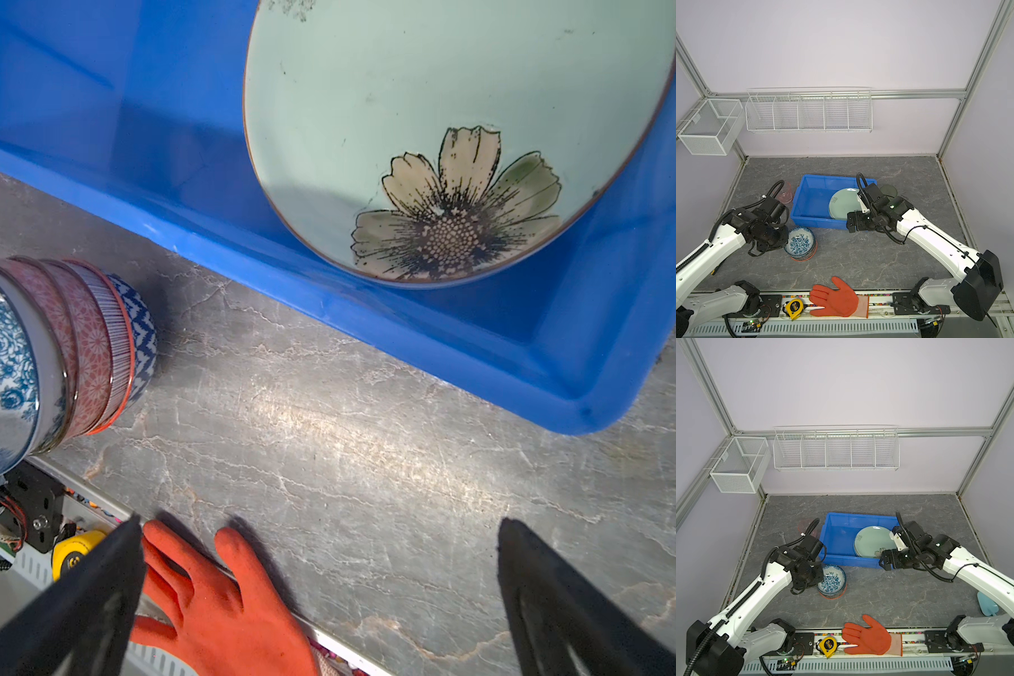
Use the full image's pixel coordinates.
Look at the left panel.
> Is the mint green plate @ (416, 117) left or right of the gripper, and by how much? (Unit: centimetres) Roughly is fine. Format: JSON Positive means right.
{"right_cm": 5}
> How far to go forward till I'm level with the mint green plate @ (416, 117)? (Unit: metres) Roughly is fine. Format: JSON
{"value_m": 0.16}
